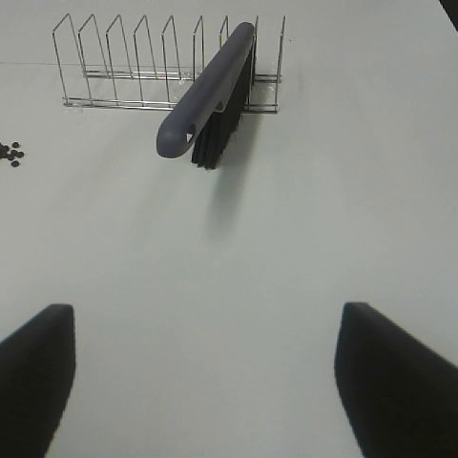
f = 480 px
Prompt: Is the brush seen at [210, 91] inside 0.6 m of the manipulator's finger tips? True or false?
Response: True.

